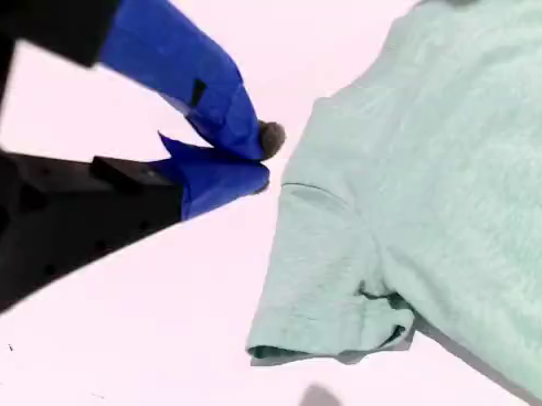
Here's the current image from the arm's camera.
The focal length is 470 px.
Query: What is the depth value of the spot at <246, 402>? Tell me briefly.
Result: The camera sees the spot at <246, 402> at a depth of 18.3 centimeters.
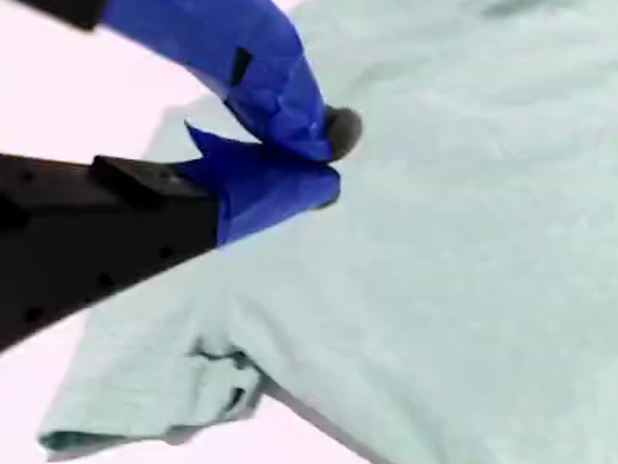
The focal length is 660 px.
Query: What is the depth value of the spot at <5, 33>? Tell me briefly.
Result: The camera sees the spot at <5, 33> at a depth of 39.5 centimeters.
